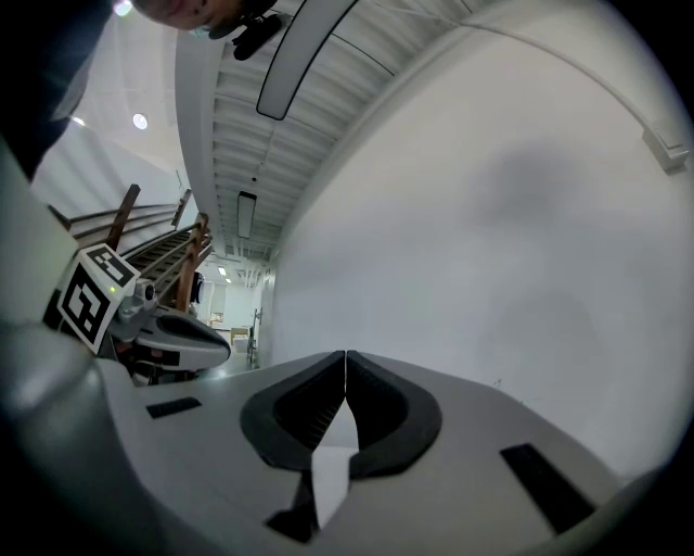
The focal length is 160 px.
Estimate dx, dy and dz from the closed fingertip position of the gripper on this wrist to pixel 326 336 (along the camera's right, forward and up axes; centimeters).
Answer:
(-11.1, 71.9, -27.4)

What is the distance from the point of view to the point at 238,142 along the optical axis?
1.127m

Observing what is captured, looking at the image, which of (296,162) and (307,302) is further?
(296,162)

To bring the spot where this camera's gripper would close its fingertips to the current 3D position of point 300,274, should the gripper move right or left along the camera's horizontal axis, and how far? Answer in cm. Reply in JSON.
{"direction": "left", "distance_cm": 39.3}

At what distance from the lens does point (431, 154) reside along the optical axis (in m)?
0.439

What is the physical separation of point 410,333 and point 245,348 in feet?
15.173

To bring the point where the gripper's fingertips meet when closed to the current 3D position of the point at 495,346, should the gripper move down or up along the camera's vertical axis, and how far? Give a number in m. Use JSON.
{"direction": "down", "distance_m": 0.097}

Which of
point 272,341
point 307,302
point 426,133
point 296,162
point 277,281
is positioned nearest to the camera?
point 426,133

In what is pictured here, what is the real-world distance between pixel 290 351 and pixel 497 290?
146.5 cm

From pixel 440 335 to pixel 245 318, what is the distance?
6.047 m

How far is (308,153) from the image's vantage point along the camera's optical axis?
4.453ft

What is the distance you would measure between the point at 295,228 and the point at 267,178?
0.686m

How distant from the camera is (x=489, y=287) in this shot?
28.6 cm

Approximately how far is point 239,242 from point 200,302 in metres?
1.547

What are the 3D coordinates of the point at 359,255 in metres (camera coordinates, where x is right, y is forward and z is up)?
(0.043, 0.696, 0.076)

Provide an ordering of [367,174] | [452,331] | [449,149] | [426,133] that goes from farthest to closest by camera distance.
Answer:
[367,174] > [426,133] > [449,149] > [452,331]

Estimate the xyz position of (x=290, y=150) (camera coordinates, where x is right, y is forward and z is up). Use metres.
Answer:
(-0.563, 1.298, 1.168)

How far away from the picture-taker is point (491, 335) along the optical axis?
0.869ft

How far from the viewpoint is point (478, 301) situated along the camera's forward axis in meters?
0.302

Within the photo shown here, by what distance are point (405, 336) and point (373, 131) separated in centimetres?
102.0

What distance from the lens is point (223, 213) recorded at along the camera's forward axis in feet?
7.180

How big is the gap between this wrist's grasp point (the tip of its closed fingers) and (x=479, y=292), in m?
0.351

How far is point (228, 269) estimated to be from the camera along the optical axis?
4.476m

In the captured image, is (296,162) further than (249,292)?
No

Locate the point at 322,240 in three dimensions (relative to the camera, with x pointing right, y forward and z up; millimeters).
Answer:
(-177, 1065, 218)

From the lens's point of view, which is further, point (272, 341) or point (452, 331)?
point (272, 341)

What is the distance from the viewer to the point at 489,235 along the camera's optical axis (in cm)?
29.5
